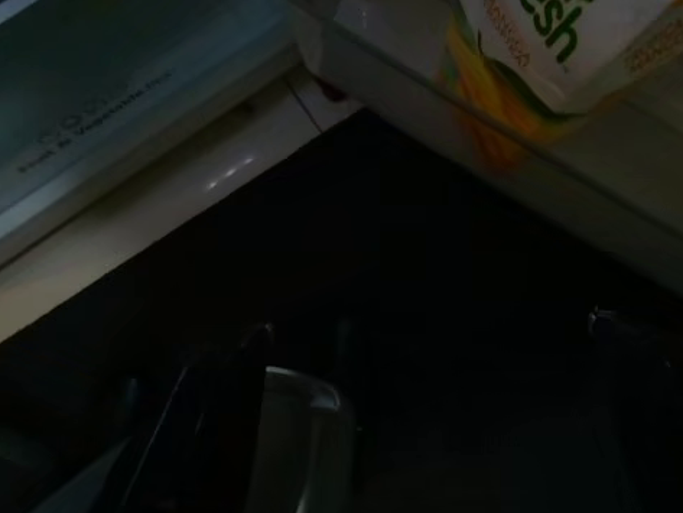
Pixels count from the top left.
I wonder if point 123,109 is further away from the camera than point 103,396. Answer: no
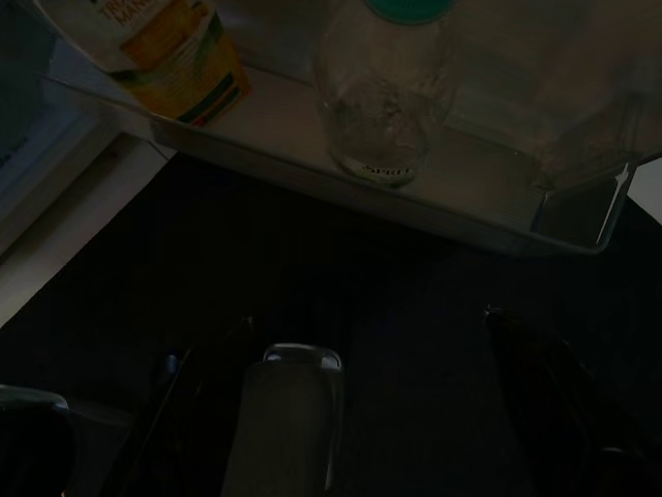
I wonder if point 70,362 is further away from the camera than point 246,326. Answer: yes
